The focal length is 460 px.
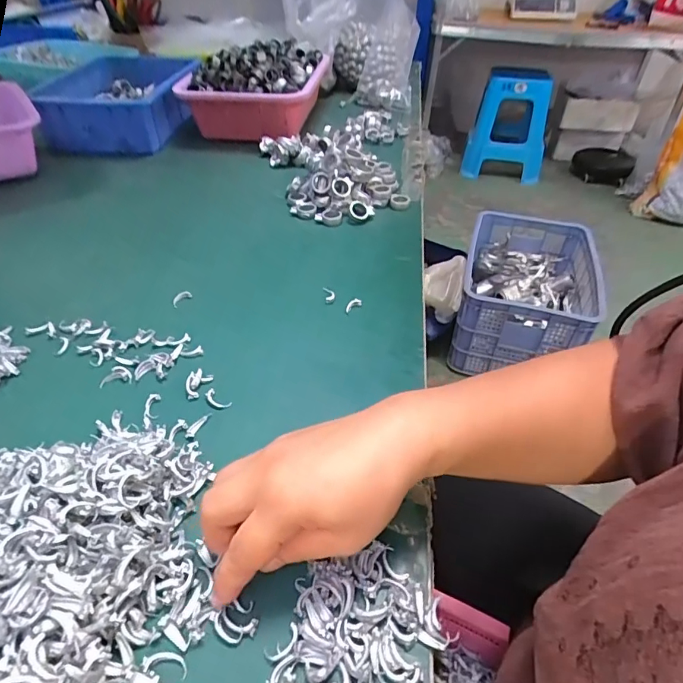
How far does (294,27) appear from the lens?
80.9 cm

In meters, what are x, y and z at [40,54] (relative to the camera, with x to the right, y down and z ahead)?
(-0.593, -0.566, 0.899)

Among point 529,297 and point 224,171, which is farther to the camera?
point 529,297

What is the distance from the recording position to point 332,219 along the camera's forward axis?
561 mm

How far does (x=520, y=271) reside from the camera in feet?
4.420

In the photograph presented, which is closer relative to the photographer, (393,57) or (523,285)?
(393,57)

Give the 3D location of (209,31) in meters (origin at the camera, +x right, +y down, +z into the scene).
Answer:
(-0.275, -0.648, 0.954)

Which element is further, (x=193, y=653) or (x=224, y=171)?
(x=224, y=171)

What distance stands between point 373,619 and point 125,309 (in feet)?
1.141

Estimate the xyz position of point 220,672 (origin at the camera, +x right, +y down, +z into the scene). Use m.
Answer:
(-0.060, 0.166, 0.228)

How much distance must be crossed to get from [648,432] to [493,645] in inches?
9.69

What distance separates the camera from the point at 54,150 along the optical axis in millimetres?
719

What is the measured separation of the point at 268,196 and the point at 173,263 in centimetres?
18.8

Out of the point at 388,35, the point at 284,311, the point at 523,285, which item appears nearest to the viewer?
the point at 284,311

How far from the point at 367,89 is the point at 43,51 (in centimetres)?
65.2

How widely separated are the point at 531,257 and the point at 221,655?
4.793ft

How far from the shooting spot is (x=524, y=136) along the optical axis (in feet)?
7.604

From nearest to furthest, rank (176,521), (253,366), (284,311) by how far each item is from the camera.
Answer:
(176,521), (253,366), (284,311)

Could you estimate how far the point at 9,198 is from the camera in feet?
2.038

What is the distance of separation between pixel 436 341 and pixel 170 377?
42.07 inches

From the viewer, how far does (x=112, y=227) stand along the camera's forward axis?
1.861ft

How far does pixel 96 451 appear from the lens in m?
0.286

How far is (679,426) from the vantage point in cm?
25.4
